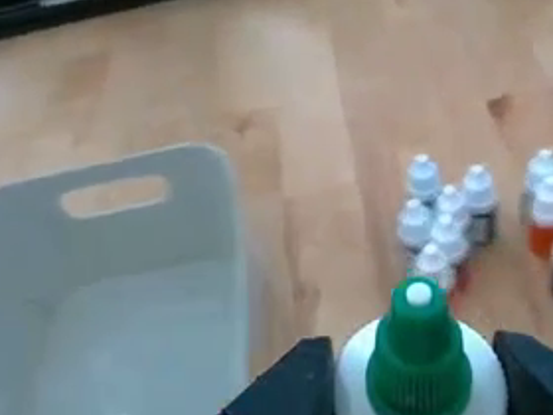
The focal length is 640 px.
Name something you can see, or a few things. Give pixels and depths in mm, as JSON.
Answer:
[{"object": "green-capped food coloring bottle", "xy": [417, 396], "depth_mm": 81}, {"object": "grey tray", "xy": [139, 323], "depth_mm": 358}]

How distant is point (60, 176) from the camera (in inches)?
13.38

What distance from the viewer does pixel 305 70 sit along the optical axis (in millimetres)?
501

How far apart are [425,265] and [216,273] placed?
131 mm

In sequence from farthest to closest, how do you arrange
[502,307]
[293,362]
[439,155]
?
[439,155]
[502,307]
[293,362]

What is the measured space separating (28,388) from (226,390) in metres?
0.106

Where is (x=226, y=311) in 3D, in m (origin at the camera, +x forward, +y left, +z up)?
(0.349, 0.026, -0.056)

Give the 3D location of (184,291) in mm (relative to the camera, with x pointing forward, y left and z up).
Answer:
(366, 50, -47)

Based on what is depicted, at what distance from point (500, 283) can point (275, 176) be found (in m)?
0.164

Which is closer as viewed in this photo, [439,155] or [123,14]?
[439,155]

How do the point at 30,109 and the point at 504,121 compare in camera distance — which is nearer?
the point at 504,121

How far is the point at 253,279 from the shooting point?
0.361 metres

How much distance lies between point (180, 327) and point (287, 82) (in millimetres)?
222

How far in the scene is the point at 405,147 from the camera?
409mm

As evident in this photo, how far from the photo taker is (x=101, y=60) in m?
0.585

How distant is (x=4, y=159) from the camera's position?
51.0 cm

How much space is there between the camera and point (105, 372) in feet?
1.121

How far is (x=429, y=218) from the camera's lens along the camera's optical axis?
1.007 ft
